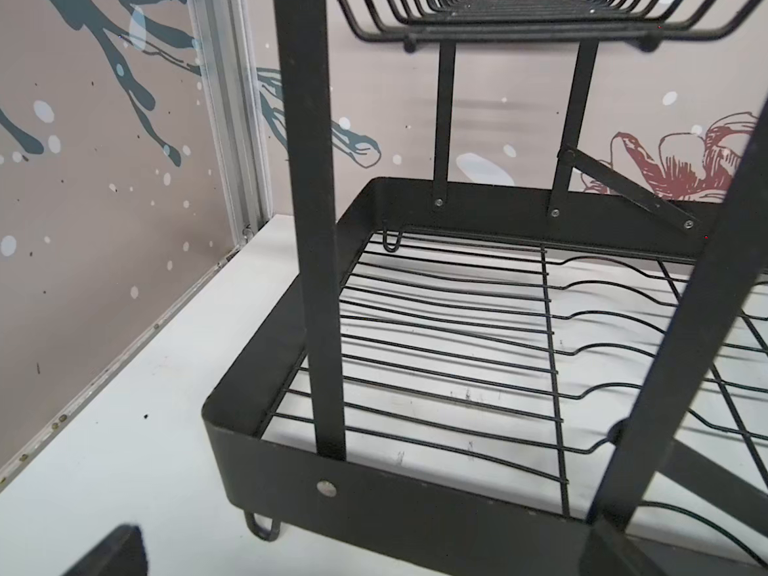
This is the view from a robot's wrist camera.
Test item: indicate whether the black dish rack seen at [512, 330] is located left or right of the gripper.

right

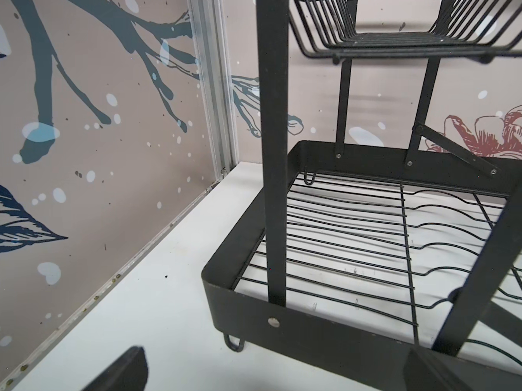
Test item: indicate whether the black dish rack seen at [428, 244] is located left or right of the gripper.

right

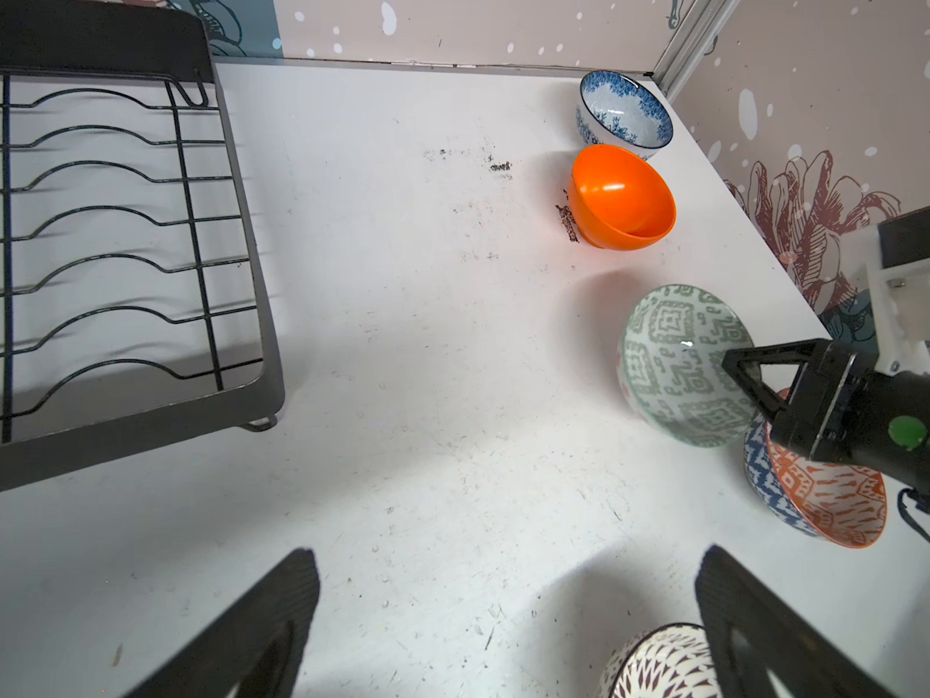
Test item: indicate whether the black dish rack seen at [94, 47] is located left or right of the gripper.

left

